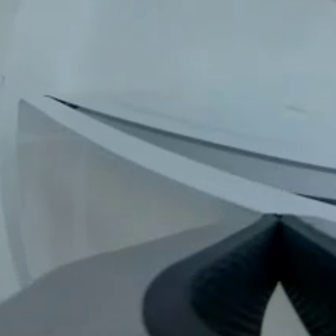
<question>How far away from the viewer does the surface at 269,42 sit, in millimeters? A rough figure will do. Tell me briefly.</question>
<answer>Roughly 436 mm.</answer>
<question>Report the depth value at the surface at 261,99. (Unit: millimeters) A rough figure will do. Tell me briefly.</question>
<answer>483 mm or so.</answer>
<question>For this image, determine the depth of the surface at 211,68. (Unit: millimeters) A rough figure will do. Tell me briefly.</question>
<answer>I'd estimate 497 mm.</answer>
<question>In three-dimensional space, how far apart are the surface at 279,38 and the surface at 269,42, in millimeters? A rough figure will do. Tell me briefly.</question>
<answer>They're about 25 mm apart.</answer>
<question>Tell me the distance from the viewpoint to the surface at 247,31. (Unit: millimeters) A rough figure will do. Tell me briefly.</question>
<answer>It's about 445 mm away.</answer>
